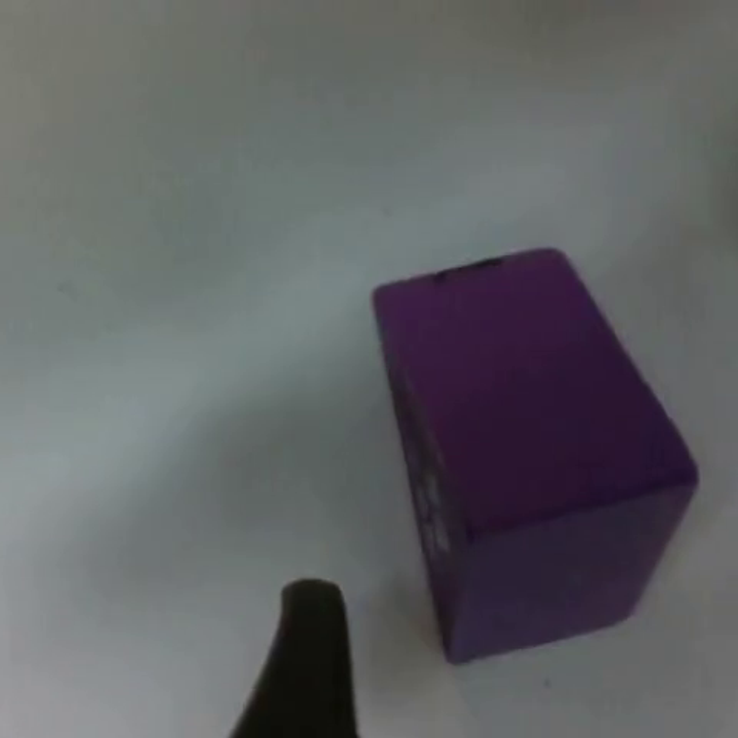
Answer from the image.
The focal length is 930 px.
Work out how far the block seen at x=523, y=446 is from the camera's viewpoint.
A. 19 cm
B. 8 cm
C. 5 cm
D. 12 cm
D.
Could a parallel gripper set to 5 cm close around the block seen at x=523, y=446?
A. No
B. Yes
B.
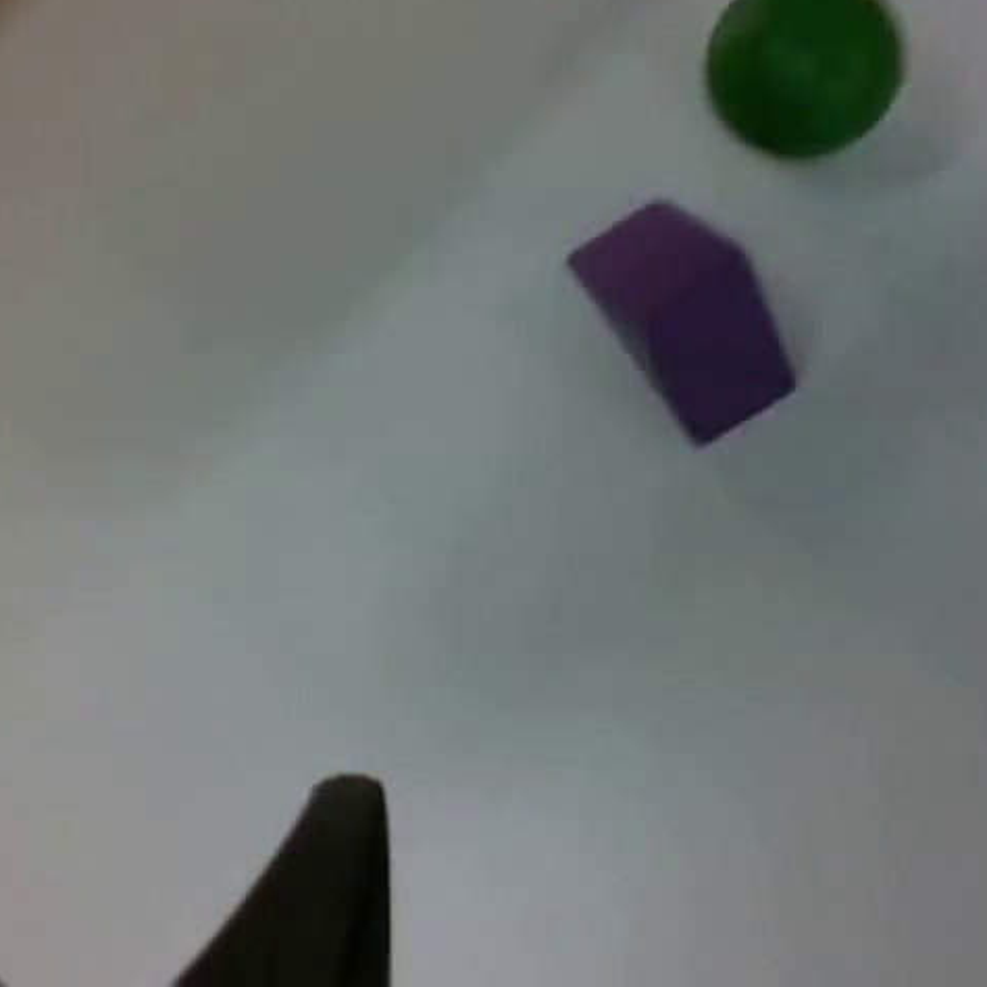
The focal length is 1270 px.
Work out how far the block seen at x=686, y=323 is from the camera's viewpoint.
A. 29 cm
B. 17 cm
A.
